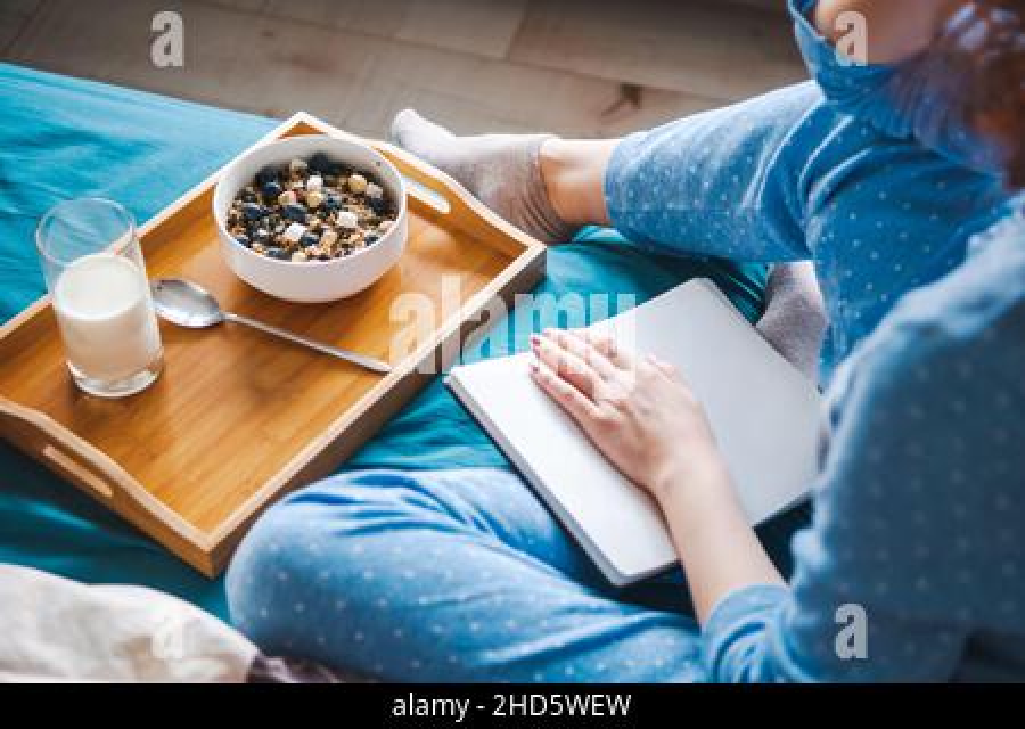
Question: For a two-finger grasp, how wide is the white ceramic bowl at pixel (313, 272), in m?
Answer: That'd be about 0.14 meters.

Question: teleop here, will the glass of milk at pixel (101, 297) fit between the pads at 0.12 meters open? (Y/N)
Answer: Y.

Question: The glass of milk at pixel (101, 297) — how long is it, in m?
Answer: Roughly 0.14 meters.

Question: Is it the blue pajama pants at pixel (452, 588) or the gray knitted sock at pixel (490, 171) that's farther from the camera?
Answer: My answer is the gray knitted sock.

